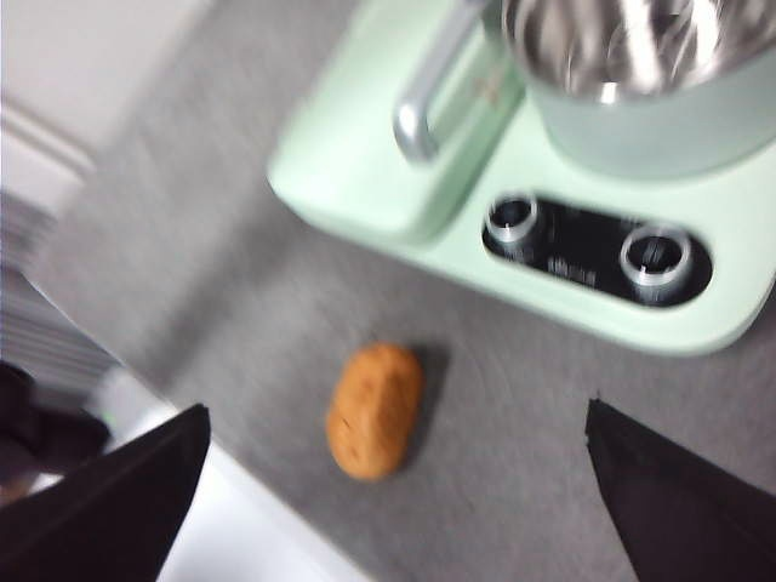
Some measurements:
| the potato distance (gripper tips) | 236 mm |
